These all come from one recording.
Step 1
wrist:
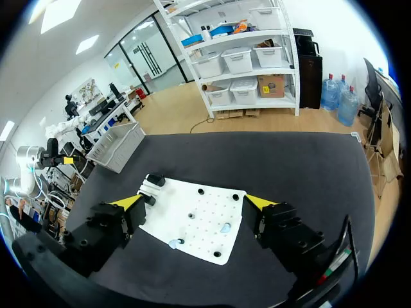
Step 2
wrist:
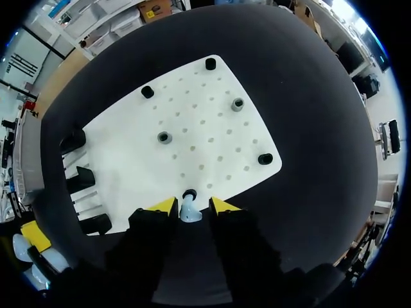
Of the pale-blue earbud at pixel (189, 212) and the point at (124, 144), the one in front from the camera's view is the pale-blue earbud at pixel (189, 212).
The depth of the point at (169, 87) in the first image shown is 12.3 feet.
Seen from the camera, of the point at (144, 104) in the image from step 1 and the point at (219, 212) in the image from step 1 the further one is the point at (144, 104) in the image from step 1.
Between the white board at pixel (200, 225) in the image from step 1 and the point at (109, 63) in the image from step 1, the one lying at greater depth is the point at (109, 63) in the image from step 1.
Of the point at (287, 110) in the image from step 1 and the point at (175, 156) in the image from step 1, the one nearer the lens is the point at (175, 156) in the image from step 1.
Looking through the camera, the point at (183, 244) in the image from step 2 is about 0.4 feet away.
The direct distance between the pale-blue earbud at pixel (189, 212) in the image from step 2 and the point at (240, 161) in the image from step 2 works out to 0.2 feet.
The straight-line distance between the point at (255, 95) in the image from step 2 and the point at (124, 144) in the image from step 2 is 0.5 feet.
